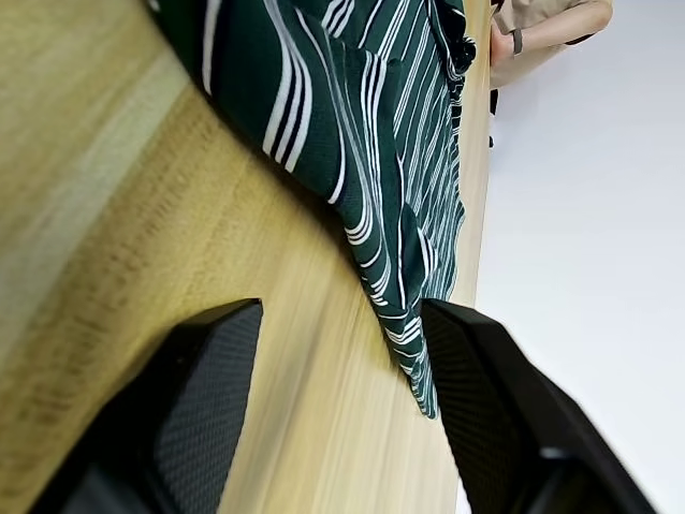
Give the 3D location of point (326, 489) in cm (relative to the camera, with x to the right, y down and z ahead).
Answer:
(-0.7, 10.7, 14.4)

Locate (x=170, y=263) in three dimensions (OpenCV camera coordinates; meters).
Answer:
(-0.040, 0.002, 0.076)

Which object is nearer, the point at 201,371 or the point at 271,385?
the point at 201,371

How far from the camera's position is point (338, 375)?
0.153 meters

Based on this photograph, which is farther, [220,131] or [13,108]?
[220,131]

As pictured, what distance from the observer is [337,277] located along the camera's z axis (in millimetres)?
150

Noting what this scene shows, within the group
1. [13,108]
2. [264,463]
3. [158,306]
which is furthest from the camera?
[264,463]

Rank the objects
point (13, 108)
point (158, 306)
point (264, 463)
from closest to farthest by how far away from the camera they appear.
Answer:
point (13, 108) → point (158, 306) → point (264, 463)

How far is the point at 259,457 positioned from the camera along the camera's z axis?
104mm

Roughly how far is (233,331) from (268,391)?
0.128 feet

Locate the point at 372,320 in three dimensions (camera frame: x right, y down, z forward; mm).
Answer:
(17, 37, 187)

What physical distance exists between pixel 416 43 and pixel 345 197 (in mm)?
148

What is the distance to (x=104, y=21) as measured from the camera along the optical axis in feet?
0.213

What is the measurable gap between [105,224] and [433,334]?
83 mm

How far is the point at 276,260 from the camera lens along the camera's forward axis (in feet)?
0.363

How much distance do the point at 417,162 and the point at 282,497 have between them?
0.203 m

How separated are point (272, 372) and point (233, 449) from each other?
3.1 cm

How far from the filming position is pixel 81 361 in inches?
2.37

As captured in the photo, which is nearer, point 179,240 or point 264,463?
point 179,240

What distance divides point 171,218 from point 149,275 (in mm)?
14

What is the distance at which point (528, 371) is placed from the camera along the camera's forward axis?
6.1 cm

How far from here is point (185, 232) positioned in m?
0.080

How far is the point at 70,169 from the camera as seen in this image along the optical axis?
0.060 metres
